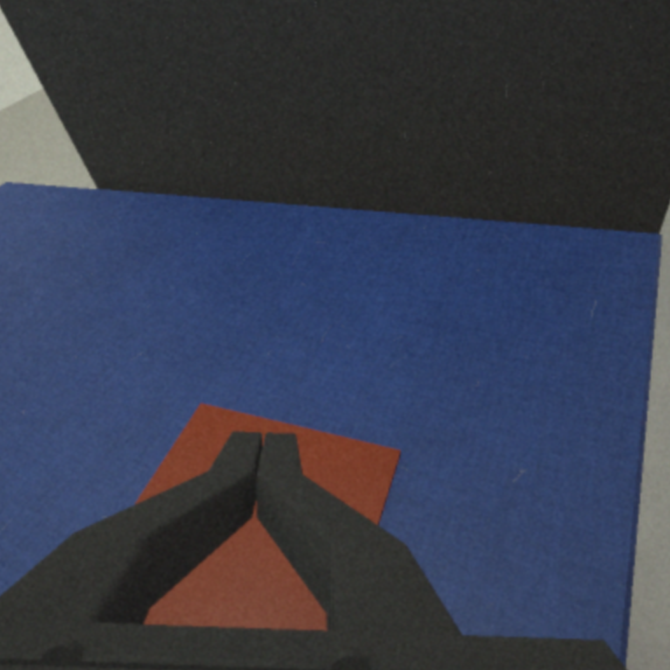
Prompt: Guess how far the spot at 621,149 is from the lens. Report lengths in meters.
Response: Close to 0.345 m.

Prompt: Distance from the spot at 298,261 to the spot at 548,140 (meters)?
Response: Approximately 0.203 m.

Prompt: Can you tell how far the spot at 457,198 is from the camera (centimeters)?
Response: Maybe 42.0 cm.

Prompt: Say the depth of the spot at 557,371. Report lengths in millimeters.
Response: It's about 215 mm away.

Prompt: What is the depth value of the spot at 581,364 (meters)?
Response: Close to 0.216 m.

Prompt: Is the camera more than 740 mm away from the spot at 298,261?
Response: No.

